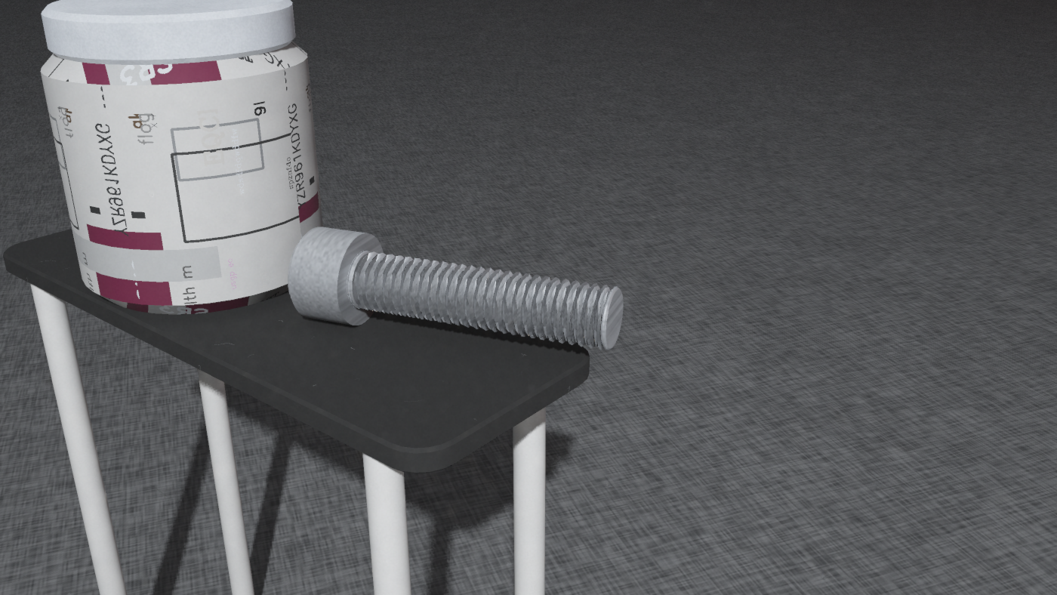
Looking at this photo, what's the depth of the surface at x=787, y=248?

1.039 m.

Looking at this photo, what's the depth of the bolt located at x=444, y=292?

0.304 m.

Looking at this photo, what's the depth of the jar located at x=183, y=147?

0.307 m.

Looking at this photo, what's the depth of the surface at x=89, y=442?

0.416 m.

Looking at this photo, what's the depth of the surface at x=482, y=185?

1.252 m.

